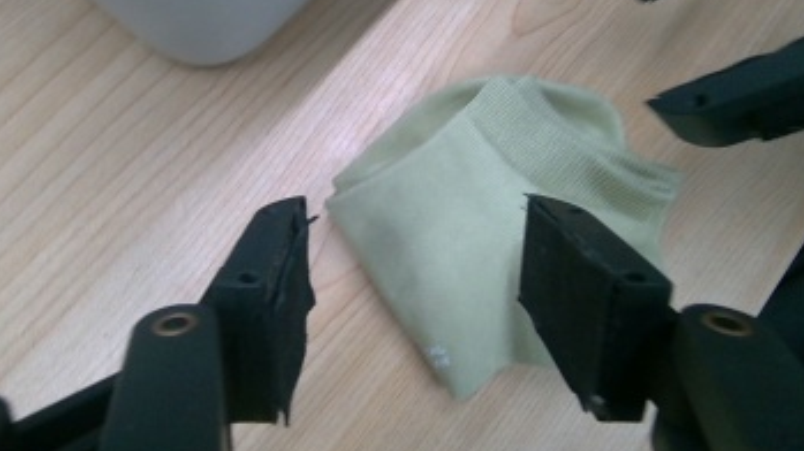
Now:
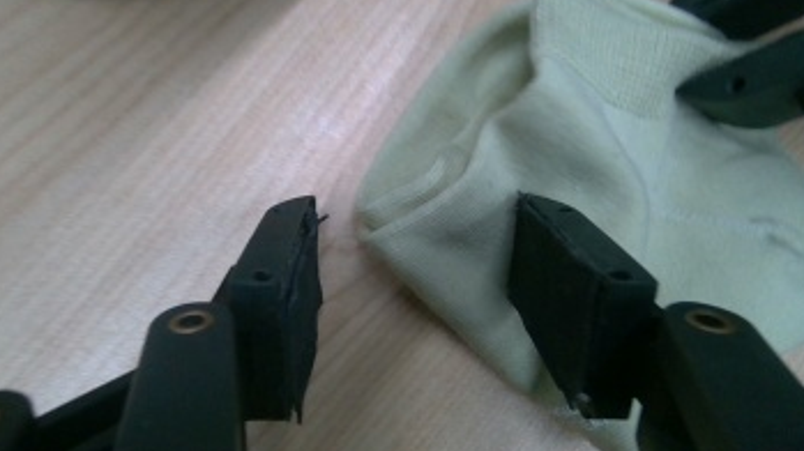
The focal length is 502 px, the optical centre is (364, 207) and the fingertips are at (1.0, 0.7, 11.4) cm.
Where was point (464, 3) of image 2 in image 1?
[448, 62]
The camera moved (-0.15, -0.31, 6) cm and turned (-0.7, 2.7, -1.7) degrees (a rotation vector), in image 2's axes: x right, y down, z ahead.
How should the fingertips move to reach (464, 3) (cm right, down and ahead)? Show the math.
Match in image 1: (448, 62)
Lens distortion: small
Without the rotation = (448, 62) rotated by (0.7, -2.7, 1.7) degrees = (428, 59)
Parallax in y = 59 - 3 = 56 px
Pixels from centre = 59 - 207 = -148 px
Depth = (focal length · move down - pixels from centre · move ahead) / parallax = (502 · (-0.31) - (-148) · 6) / 56 = (-155.62 - (-888)) / 56 = 732.38 / 56 = 13.1 cm
Right of the camera = (x - centre x) · depth / focal length = (464 - 364) · 13.1 / 502 = 2.6 cm
Down from the camera = (y - centre y) · depth / focal length = (3 - 207) · 13.1 / 502 = -5.3 cm
Offset = (right, down, depth) - fingertips = (2.6, -5.3, 13.1) - (1.0, 0.7, 11.4) = (1.6, -6.0, 1.7) cm
Between the fingers? no
